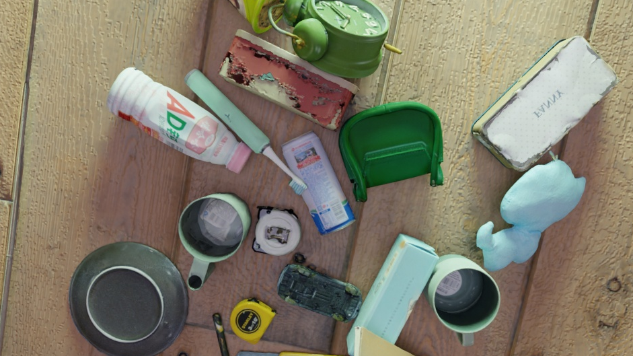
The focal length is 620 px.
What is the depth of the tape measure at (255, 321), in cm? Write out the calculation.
Endpoints: (263, 301), (239, 337)
True span ≈ 6.1 cm
Span in pixels = sqrt((263 - 239)^2 + (337 - 301)^2) = 43 px
Depth = focal length * true span / span in pixels = 620 * 6.1 / 43 = 88.0 cm
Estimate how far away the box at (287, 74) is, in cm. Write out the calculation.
Endpoints: (227, 50), (347, 106)
True span ≈ 17.1 cm
Span in pixels = sqrt((347 - 227)^2 + (106 - 50)^2) = 132 px
Depth = focal length * true span / span in pixels = 620 * 17.1 / 132 = 80.3 cm
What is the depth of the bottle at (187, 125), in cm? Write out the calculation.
Endpoints: (112, 83), (245, 162)
True span ≈ 20.7 cm
Span in pixels = sqrt((245 - 112)^2 + (162 - 83)^2) = 155 px
Depth = focal length * true span / span in pixels = 620 * 20.7 / 155 = 82.8 cm
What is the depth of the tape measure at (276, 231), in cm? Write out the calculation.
Endpoints: (276, 208), (276, 255)
True span ≈ 6.6 cm
Span in pixels = 255 - 208 = 47 px
Depth = focal length * true span / span in pixels = 620 * 6.6 / 47 = 87.1 cm
